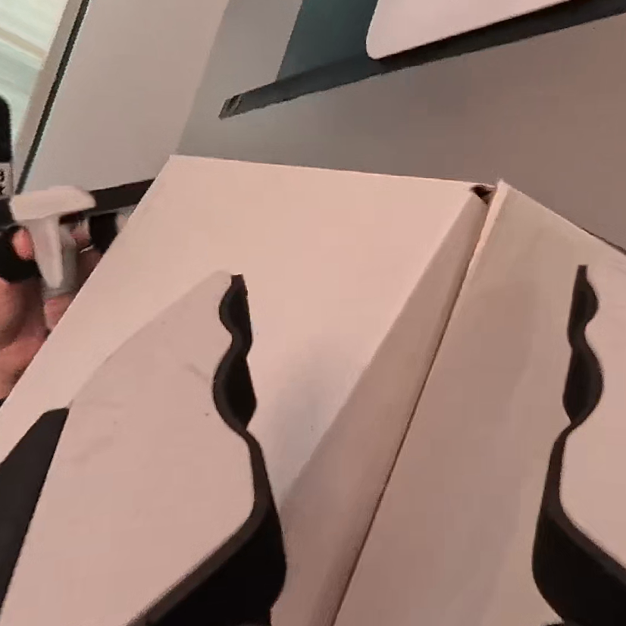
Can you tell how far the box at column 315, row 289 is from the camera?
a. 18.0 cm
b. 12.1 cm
a
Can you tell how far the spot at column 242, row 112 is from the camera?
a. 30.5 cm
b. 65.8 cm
b
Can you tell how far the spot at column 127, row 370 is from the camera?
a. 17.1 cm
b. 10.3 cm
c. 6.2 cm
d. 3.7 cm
b
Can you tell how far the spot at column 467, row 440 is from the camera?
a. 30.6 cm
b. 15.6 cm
b
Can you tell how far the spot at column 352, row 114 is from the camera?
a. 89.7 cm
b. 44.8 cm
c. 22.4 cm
b
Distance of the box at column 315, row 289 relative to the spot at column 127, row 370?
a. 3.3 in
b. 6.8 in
a
